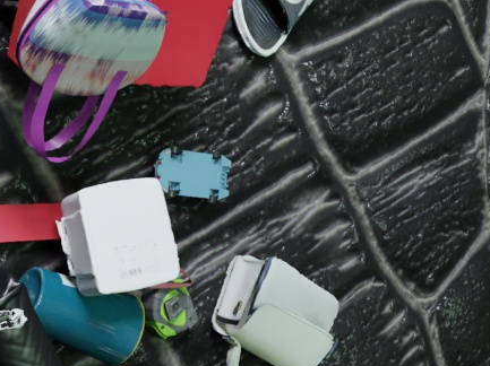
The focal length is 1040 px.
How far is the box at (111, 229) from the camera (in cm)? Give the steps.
Edge pixels: (104, 183), (130, 292)
Physical size ≈ 11.3 cm
Size in pixels = √((130 − 104)² + (292 − 183)²) = 112 px
Distance from the camera = focal length × physical size ÷ size in pixels = 1040 × 11.3 ÷ 112 = 104.9 cm
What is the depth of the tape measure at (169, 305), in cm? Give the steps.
Edge pixels: (144, 323), (193, 302)
Physical size ≈ 5.8 cm
Size in pixels = √((193 − 144)² + (323 − 302)²) = 53 px
Distance from the camera = focal length × physical size ÷ size in pixels = 1040 × 5.8 ÷ 53 = 113.8 cm
